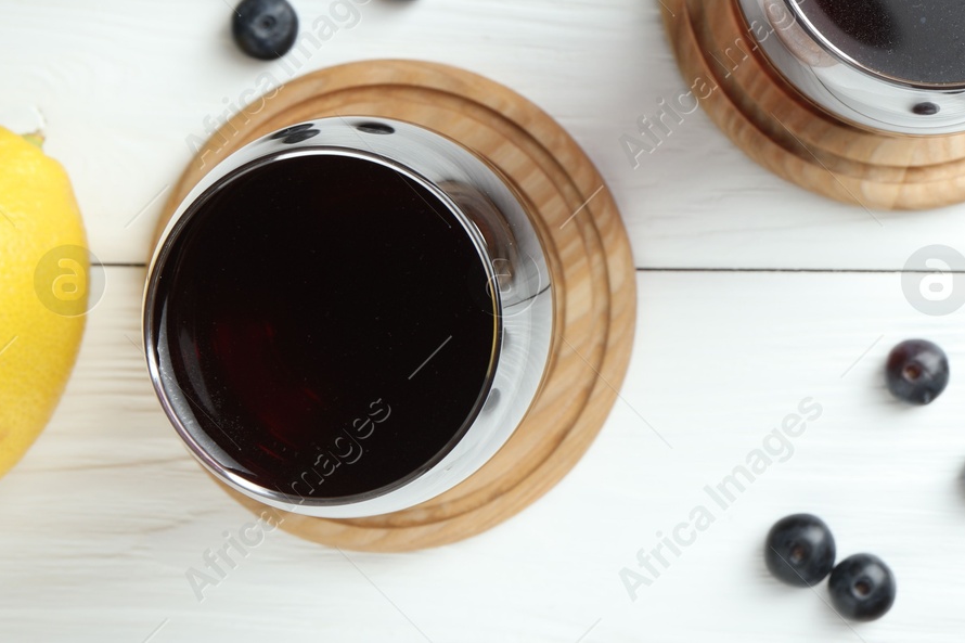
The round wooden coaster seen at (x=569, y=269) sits 0.410 m from the camera.
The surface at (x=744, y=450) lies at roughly 0.428 m from the camera.
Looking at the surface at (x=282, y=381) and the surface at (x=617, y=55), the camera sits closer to the surface at (x=282, y=381).
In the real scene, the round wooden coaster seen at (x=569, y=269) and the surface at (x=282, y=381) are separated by 0.076 m, point to point.
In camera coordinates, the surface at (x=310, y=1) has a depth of 0.430 m.
